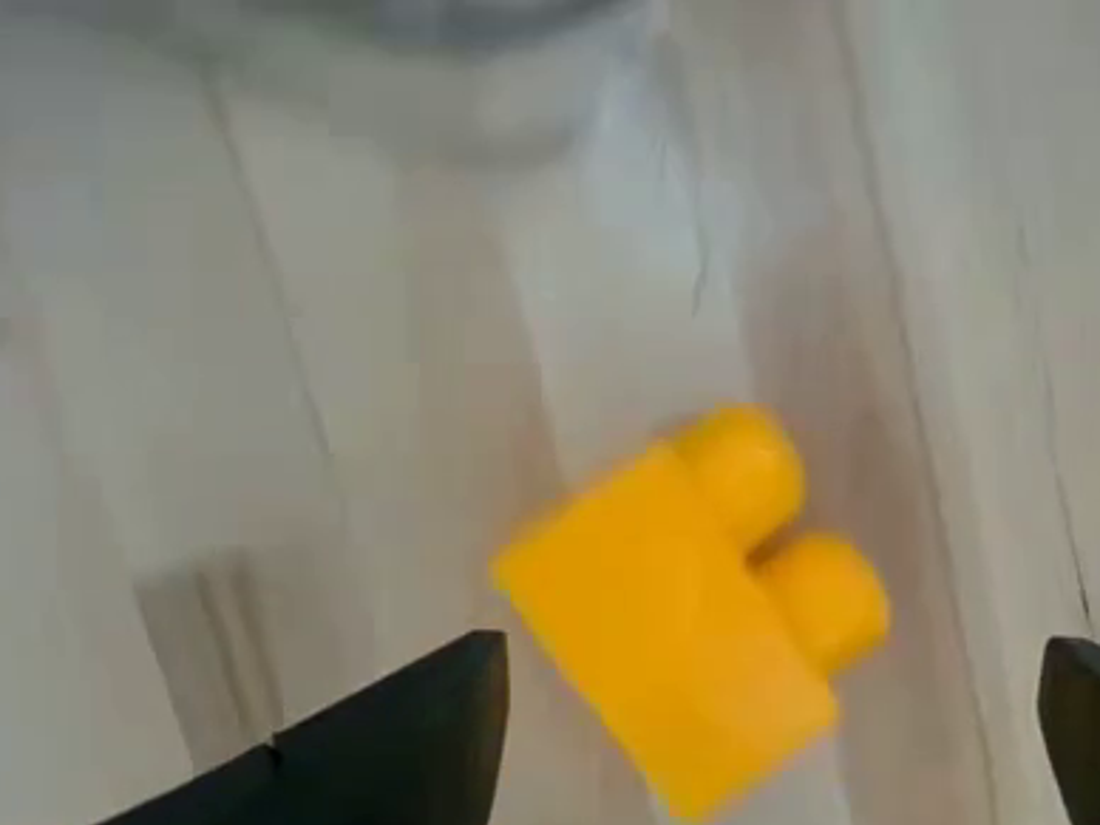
> How wide should I open the fingers to get around the yellow brick (metres)?
0.056
